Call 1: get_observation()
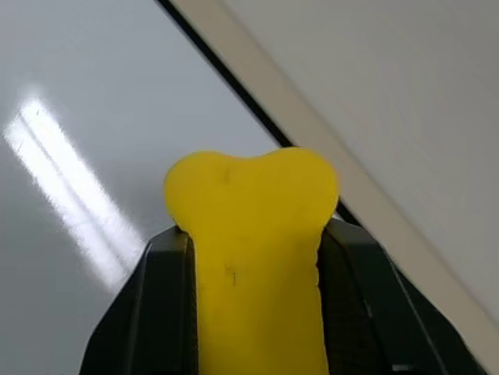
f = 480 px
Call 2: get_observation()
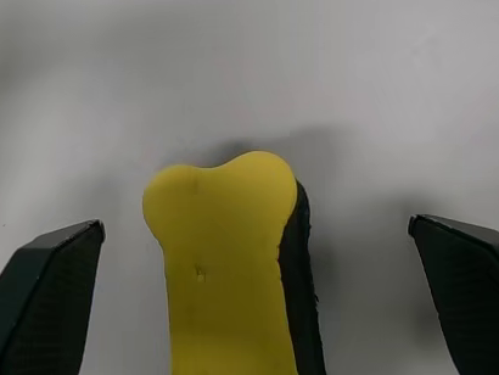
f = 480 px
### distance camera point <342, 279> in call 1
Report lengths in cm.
The distance between the lens and point <342, 279> in call 1 is 8.0 cm.

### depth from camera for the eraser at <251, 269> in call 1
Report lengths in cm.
The image puts the eraser at <251, 269> in call 1 at a depth of 9.0 cm.

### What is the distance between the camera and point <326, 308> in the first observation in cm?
Looking through the camera, point <326, 308> in the first observation is about 8.6 cm away.

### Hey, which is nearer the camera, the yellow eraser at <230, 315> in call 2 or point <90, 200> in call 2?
The nearer to the camera, of the yellow eraser at <230, 315> in call 2 and point <90, 200> in call 2, is the yellow eraser at <230, 315> in call 2.

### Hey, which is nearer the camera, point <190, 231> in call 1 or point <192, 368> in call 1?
The nearer to the camera, of point <190, 231> in call 1 and point <192, 368> in call 1, is point <192, 368> in call 1.

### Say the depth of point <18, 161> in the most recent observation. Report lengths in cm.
Point <18, 161> in the most recent observation is at a depth of 12.7 cm.

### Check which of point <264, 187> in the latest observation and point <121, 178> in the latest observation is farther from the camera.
Between point <264, 187> in the latest observation and point <121, 178> in the latest observation, the object deeper in the scene is point <121, 178> in the latest observation.

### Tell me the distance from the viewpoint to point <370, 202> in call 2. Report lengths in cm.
From where the picture was taken, point <370, 202> in call 2 is about 11.4 cm away.

